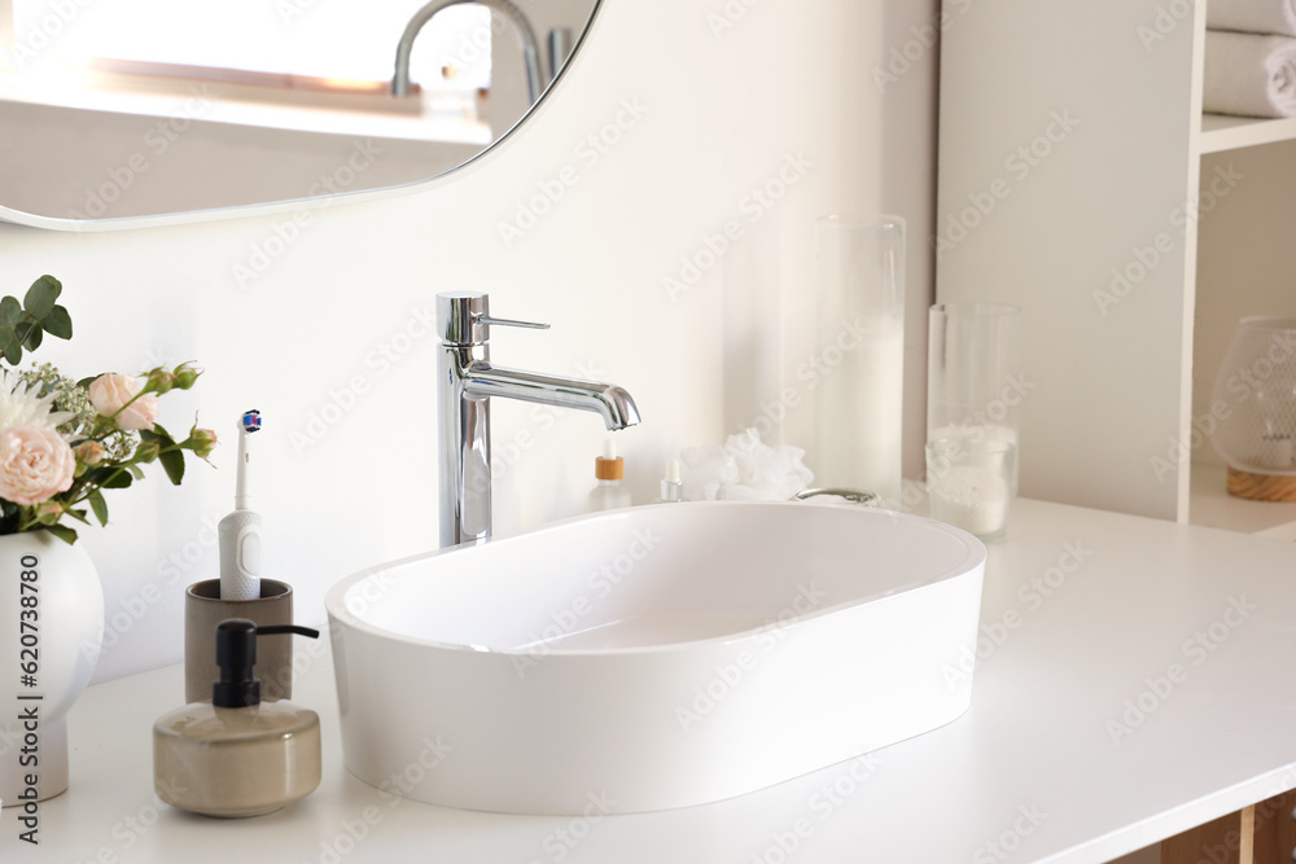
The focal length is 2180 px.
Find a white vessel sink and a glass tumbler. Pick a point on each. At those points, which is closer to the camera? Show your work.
White vessel sink: pixel (652, 657), depth ≈ 153.2 cm
Glass tumbler: pixel (973, 412), depth ≈ 229.4 cm
Comparison: 153.2 < 229.4
Answer: white vessel sink
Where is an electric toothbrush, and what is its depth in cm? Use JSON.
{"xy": [241, 527], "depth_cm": 167.3}
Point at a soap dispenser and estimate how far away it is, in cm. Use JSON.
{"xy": [236, 740], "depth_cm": 149.6}
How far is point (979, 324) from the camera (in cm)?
228.4
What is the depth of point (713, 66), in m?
2.190
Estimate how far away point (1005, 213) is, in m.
2.438
